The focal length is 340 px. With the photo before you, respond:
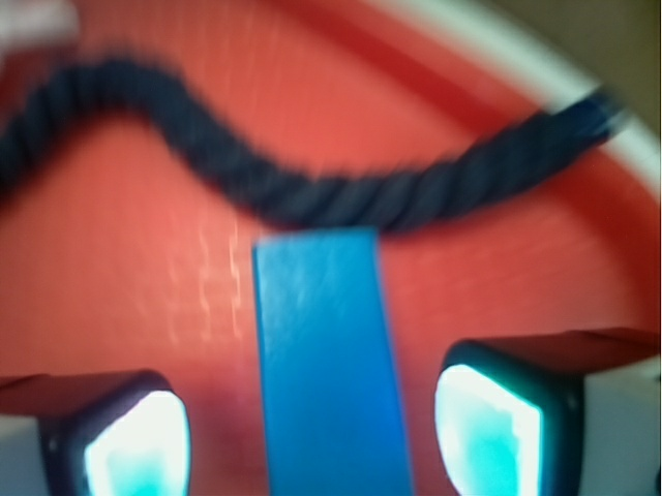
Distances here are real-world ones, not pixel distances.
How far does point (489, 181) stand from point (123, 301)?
9.9 cm

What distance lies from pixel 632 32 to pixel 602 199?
7.1cm

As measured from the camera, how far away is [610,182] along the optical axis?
0.091 meters

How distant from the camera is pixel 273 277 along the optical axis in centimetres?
8.0

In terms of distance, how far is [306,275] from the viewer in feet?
0.264

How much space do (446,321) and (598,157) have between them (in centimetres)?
6.4

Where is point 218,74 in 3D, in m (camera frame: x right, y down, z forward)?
(-0.031, -0.059, 0.110)

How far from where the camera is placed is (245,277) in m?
0.094

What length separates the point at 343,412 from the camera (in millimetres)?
73

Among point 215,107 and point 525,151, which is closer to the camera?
point 525,151

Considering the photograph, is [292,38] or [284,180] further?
[292,38]

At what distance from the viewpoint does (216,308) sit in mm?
92

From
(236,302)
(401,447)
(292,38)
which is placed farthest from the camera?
(292,38)

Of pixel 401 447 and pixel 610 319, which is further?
pixel 610 319

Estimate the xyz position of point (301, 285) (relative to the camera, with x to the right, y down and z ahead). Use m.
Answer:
(-0.003, 0.008, 0.080)

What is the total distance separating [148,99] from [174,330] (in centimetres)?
6.4

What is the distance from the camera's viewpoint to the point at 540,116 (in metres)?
0.080

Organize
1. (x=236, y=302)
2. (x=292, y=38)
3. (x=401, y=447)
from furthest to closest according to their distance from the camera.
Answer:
(x=292, y=38), (x=236, y=302), (x=401, y=447)

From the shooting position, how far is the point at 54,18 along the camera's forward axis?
10.6 cm

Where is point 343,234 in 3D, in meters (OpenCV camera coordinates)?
(0.007, -0.005, 0.084)

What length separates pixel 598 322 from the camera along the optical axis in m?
0.095

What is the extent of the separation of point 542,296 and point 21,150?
157 mm

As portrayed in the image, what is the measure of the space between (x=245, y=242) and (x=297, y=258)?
0.022 meters
